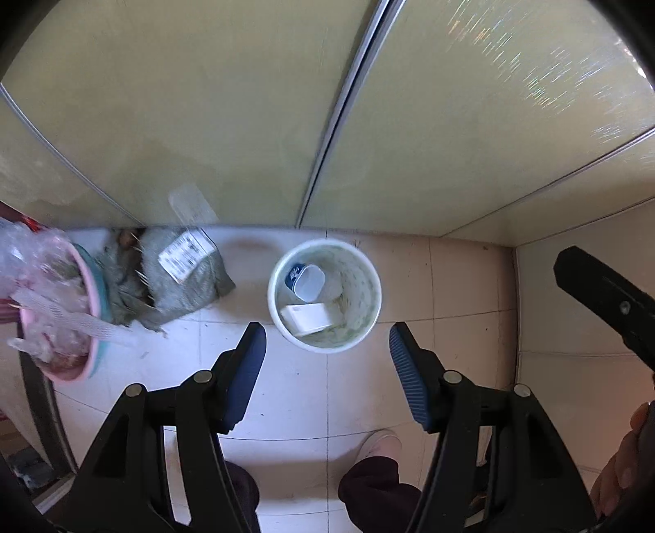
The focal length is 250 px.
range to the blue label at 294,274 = 44.2 cm
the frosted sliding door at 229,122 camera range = 19.3 cm
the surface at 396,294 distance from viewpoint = 57.6 cm
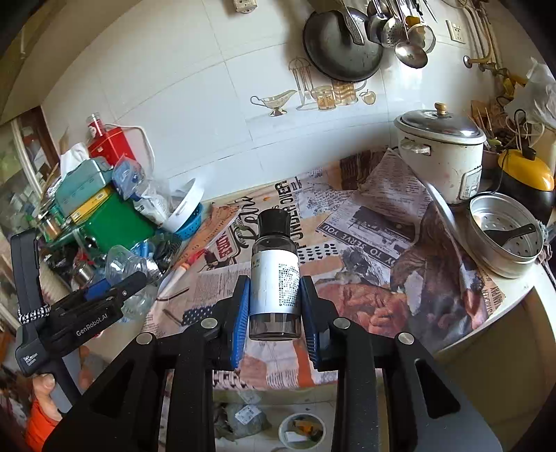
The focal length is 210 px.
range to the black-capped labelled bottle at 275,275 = 10.8 cm
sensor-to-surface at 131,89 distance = 45.2 cm
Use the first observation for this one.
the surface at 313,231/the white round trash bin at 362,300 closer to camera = the white round trash bin at 362,300
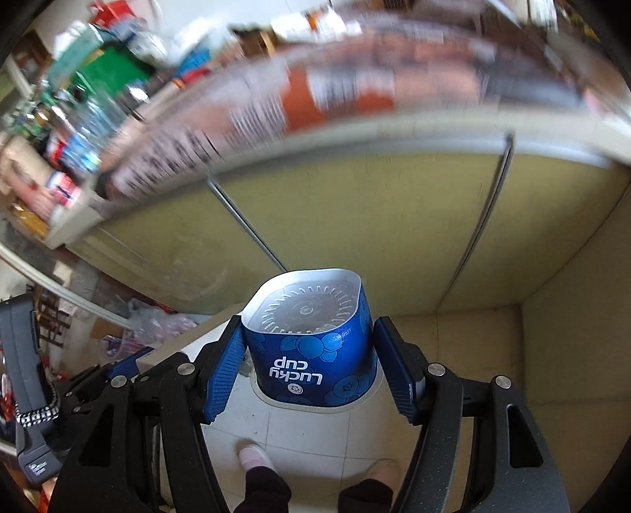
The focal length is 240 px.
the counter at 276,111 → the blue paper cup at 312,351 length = 15.2 cm
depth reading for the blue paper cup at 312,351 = 9.2 cm
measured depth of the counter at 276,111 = 14.5 cm
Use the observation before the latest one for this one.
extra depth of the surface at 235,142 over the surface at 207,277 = 11.6 cm
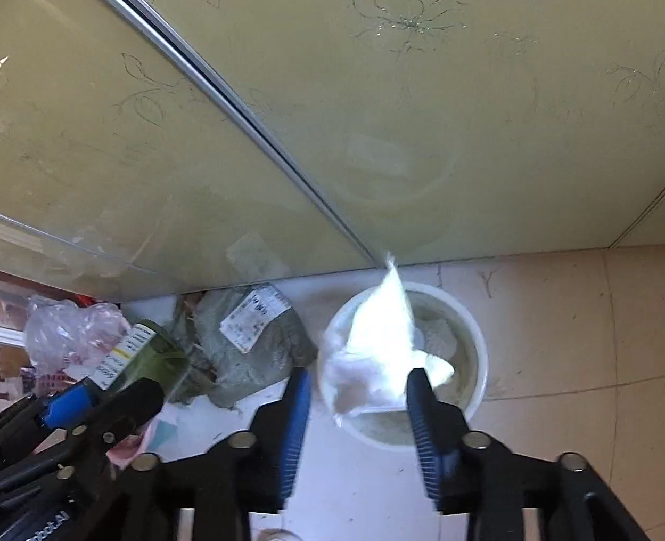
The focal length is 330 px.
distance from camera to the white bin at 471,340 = 30.0 cm
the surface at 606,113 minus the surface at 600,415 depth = -19.7 cm
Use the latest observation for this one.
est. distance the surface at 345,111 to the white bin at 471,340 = 24.8 cm
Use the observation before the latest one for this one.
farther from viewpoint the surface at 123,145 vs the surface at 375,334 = the surface at 123,145
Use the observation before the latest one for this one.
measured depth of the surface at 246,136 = 16.0 cm
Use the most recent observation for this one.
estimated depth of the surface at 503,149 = 17.6 cm
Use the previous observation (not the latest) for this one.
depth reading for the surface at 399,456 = 53.6 cm
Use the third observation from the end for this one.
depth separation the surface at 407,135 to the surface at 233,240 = 18.9 cm
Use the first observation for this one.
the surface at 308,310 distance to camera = 42.1 cm
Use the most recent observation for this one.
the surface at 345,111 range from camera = 15.9 cm
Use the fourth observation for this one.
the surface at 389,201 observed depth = 26.0 cm
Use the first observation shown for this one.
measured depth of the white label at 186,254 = 44.9 cm
